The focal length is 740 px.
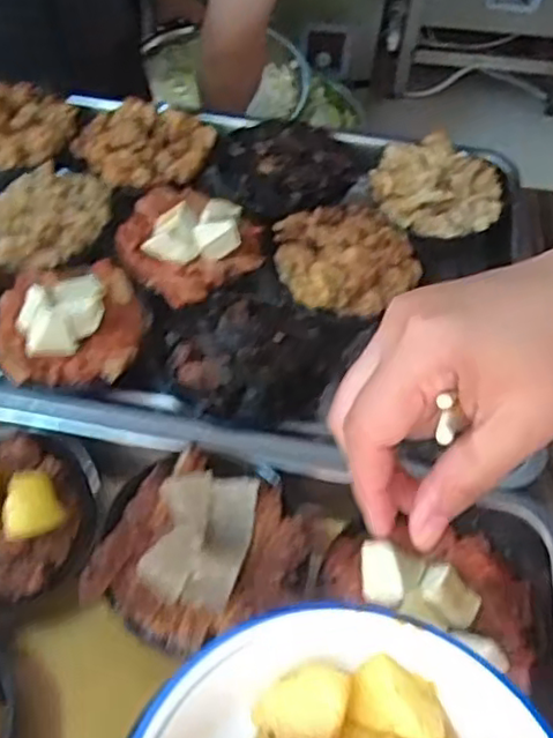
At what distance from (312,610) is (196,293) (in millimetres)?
367

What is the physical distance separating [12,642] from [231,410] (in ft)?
0.704

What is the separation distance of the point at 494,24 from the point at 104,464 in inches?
77.29

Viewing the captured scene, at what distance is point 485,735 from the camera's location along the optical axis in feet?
0.944

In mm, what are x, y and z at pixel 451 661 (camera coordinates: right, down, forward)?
(65, 109, 292)

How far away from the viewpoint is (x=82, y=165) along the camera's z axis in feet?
2.297

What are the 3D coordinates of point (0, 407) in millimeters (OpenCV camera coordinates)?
(-205, 28, 541)

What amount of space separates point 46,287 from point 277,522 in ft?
0.853

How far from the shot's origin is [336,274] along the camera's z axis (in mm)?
632

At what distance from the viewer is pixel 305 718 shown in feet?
0.958

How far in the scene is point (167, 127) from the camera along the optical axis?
0.726 m

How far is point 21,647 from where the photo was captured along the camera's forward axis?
49.4 cm

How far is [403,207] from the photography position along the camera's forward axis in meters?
0.689

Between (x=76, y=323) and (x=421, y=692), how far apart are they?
1.218 ft

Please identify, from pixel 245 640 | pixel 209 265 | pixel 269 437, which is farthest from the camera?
pixel 209 265

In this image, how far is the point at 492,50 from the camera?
2101 mm

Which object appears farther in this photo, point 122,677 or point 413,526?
point 122,677

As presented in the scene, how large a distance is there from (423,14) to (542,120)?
0.634 metres

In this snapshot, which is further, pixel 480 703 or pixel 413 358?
pixel 480 703

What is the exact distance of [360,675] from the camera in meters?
0.297

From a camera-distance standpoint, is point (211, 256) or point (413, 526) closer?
point (413, 526)

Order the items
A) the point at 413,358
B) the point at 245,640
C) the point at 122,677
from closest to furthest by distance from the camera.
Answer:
the point at 413,358, the point at 245,640, the point at 122,677

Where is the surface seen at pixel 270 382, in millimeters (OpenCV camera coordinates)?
(-5, 10, 548)
